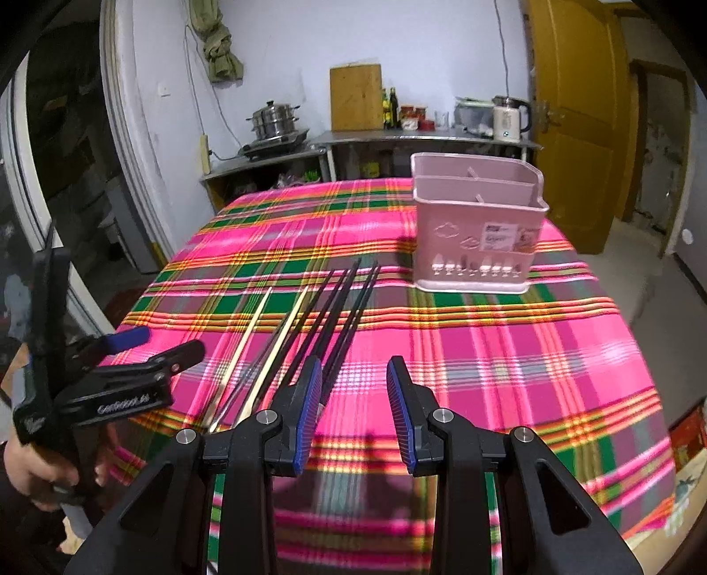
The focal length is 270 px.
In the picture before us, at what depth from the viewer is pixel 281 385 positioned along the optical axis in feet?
0.784

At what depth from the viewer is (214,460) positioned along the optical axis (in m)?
0.061

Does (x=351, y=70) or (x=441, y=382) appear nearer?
(x=441, y=382)

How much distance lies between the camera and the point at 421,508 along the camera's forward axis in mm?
142

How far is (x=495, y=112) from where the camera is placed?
3.184 ft

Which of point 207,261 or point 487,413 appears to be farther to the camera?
point 207,261

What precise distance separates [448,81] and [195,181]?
5.226 feet

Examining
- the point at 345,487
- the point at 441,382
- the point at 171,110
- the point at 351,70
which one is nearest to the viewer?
the point at 345,487

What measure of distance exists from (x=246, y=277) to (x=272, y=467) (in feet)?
1.152

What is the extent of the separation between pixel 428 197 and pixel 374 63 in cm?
152.8

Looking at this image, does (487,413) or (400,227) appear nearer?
(487,413)

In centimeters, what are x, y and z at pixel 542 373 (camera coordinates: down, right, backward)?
(7.2, 18.0, -20.4)

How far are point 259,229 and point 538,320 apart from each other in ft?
1.609

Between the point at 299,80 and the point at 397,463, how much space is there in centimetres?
188.1

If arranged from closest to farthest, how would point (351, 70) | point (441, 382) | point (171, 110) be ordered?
point (441, 382), point (171, 110), point (351, 70)

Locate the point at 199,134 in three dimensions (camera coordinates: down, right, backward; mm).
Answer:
(-921, -864, -1151)

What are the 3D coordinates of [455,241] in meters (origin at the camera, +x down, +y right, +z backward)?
(-0.058, 0.108, -0.266)

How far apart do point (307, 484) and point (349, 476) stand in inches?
1.30

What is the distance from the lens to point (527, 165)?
0.824 ft

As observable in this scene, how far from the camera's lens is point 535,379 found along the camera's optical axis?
202 millimetres

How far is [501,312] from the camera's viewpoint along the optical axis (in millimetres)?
268

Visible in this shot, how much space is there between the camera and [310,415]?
88 millimetres

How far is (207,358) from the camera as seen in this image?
0.271 m
